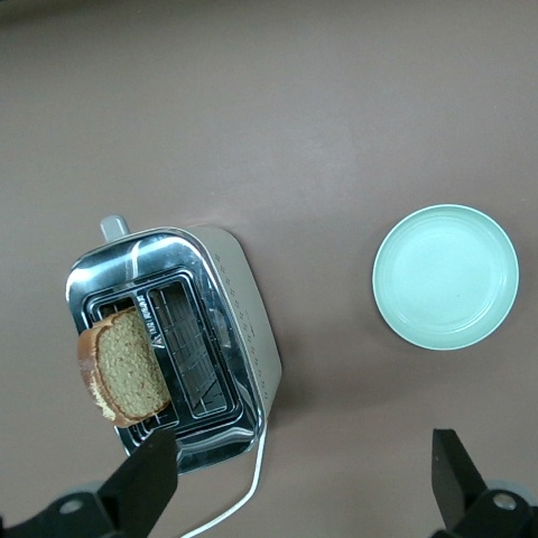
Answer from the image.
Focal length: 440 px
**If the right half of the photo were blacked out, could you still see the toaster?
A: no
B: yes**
B: yes

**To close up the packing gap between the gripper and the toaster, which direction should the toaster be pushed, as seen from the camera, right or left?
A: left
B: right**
B: right

